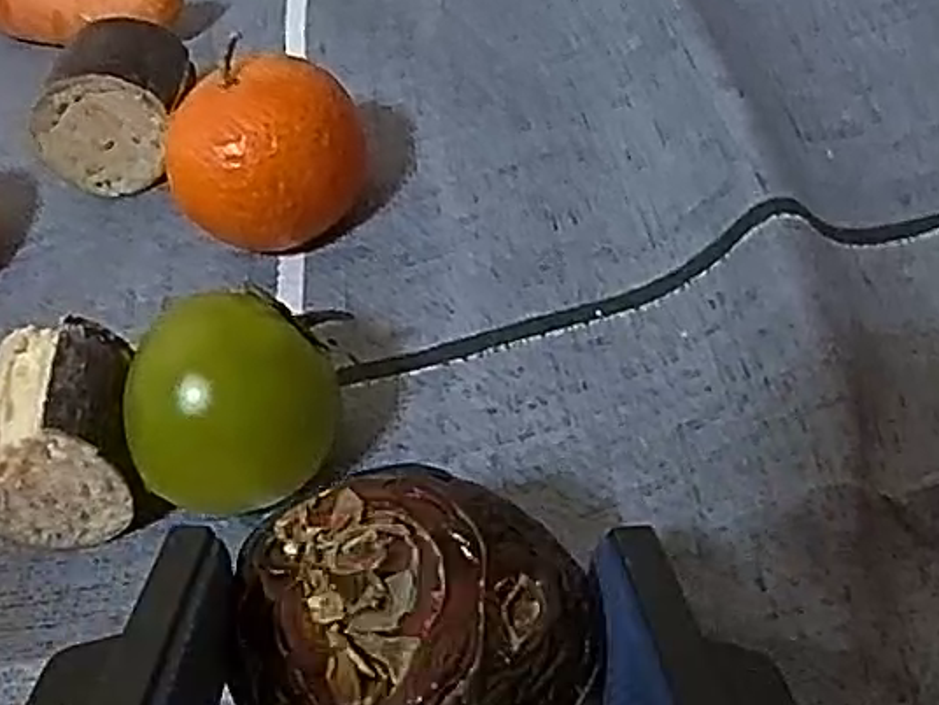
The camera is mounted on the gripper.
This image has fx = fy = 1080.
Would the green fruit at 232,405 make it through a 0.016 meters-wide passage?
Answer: nope
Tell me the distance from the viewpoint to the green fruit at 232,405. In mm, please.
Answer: approx. 152 millimeters
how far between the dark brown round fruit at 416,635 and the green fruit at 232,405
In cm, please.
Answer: approx. 5.5 centimeters
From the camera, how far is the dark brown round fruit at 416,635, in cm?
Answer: approx. 10.6 centimeters
